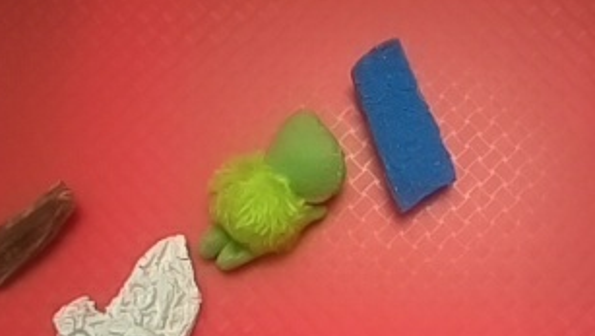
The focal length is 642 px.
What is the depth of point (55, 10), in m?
0.335
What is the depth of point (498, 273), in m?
0.321
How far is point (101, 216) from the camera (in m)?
0.324
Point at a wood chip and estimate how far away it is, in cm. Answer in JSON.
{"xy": [22, 235], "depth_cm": 31.3}
